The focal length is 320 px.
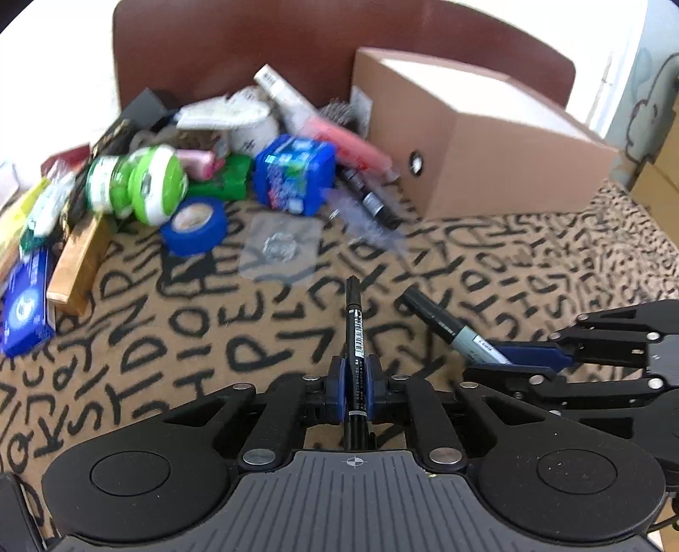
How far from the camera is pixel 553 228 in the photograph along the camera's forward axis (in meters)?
0.335

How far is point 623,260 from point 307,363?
444 mm

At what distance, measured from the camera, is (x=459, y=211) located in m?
0.307

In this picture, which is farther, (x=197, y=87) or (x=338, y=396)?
(x=197, y=87)

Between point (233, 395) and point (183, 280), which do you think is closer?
point (233, 395)

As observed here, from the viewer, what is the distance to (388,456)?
61 millimetres

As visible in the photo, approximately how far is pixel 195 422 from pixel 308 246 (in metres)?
0.187

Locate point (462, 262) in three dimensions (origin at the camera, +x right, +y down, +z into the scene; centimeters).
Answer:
(9.7, -2.3, 26.5)

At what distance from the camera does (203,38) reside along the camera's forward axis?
0.943 feet

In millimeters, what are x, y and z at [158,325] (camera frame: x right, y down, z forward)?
(-130, 25, 185)

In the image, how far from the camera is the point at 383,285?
232 millimetres

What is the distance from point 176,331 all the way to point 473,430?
0.603ft

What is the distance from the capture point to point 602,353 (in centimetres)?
13.4

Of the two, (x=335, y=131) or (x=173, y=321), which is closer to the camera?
(x=173, y=321)

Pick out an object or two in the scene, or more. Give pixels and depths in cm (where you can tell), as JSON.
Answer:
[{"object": "slim black pen", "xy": [354, 336], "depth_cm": 14.9}, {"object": "grey marker", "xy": [450, 325], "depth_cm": 18.2}, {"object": "blue packet", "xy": [295, 174], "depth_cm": 24.4}, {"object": "green-capped bottle", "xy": [140, 187], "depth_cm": 17.9}, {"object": "cardboard box", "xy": [480, 140], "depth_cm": 23.6}, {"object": "clear plastic hook sheet", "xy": [280, 249]}]

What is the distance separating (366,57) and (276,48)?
0.127 m

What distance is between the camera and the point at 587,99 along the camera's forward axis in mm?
572

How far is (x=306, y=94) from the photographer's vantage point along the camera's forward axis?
405 mm
